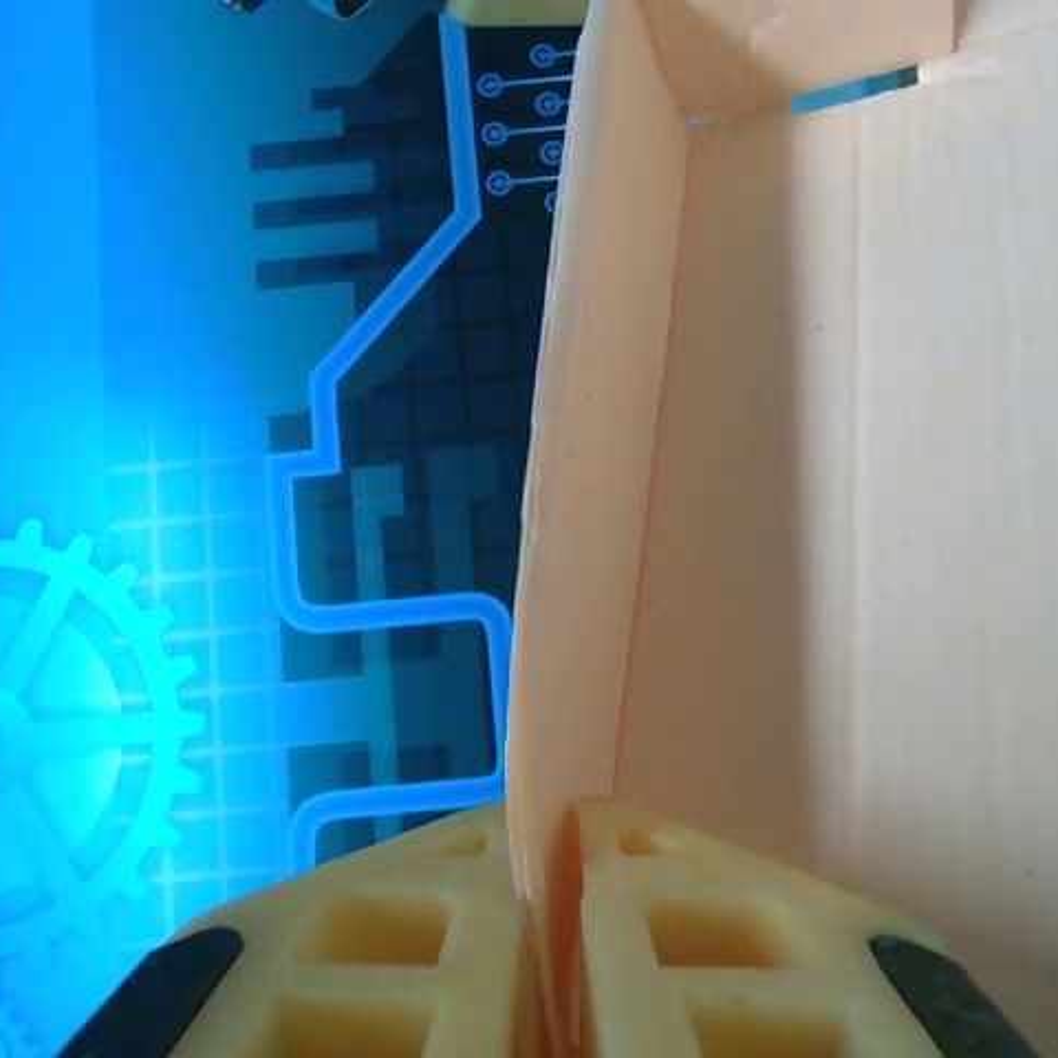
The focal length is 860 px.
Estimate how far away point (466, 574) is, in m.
0.553
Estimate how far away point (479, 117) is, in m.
0.593
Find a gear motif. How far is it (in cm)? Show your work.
Position in the image: (18, 726)
Opposite edges: (20, 527), (20, 953)
Size in pixels = 953 - 527 = 426 px
Real size ≈ 26.8 cm
Distance = focal length × real size / size in pixels = 860 × 26.8 / 426 = 54.1 cm
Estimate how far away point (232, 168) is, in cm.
59.1
